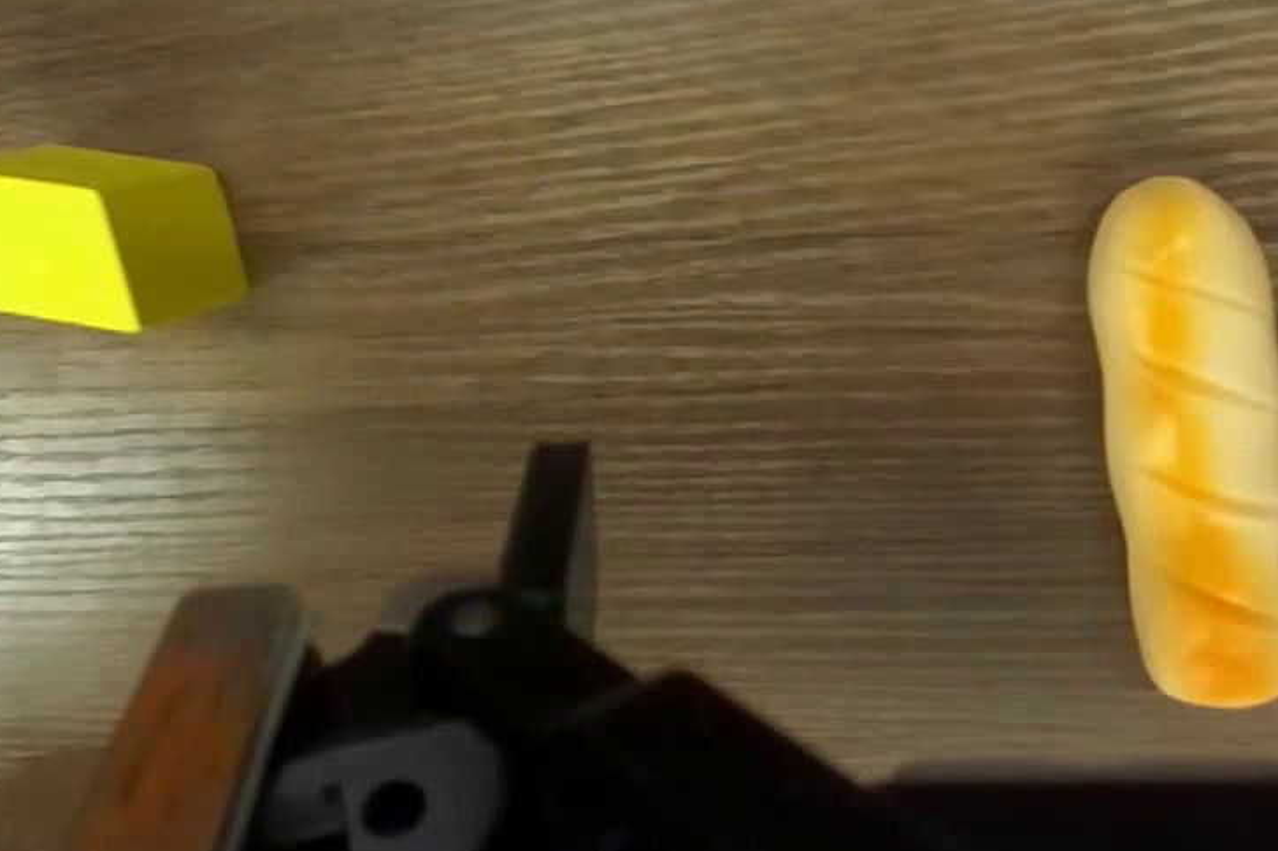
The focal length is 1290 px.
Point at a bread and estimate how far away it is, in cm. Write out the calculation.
Pixel: (1198, 402)
Opposite edges: (1170, 178), (1231, 706)
Apparent span = √((1231 - 1170)² + (706 - 178)²) = 532 px
Actual span ≈ 9.6 cm
Depth = focal length × actual span / apparent span = 1290 × 9.6 / 532 = 23.3 cm
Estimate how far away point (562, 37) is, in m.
0.25
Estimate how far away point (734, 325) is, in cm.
25.8
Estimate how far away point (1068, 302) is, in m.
0.24
